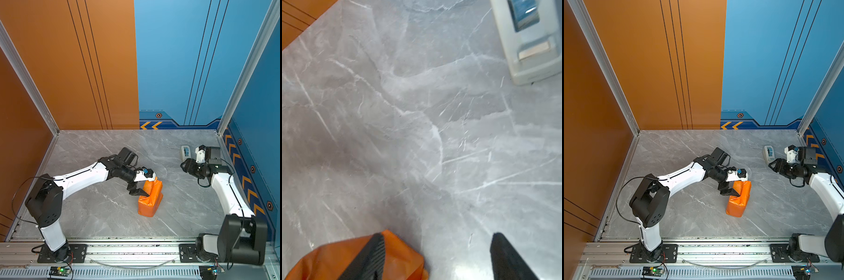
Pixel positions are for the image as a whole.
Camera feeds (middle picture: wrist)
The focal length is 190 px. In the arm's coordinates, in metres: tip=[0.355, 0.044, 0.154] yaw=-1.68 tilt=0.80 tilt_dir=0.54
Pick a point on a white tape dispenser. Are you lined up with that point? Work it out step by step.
White tape dispenser: at (525, 21)
Spot straight below the gripper: (506, 199)
Offset right in the image ≈ 0.033 m
Offset up in the image ≈ 0.166 m
Image right, in the arm's axes = (cos(yaw), sin(yaw)) = (cos(-1.68), sin(-1.68)) = (-0.109, -0.994)
Image up, in the arm's axes = (-sin(yaw), cos(yaw)) = (0.994, -0.109)
Move = offset right · image right + offset up · image up = 0.033 · (-0.109, -0.994) + 0.166 · (0.994, -0.109) = (0.161, -0.051) m
Goal = tip + move = (0.355, 0.044) + (0.161, -0.051) = (0.516, -0.007) m
Length of the move = √(0.161² + (-0.051)²) = 0.169 m
Lined up (within 0.02 m)? 0.169 ≥ 0.02, so no
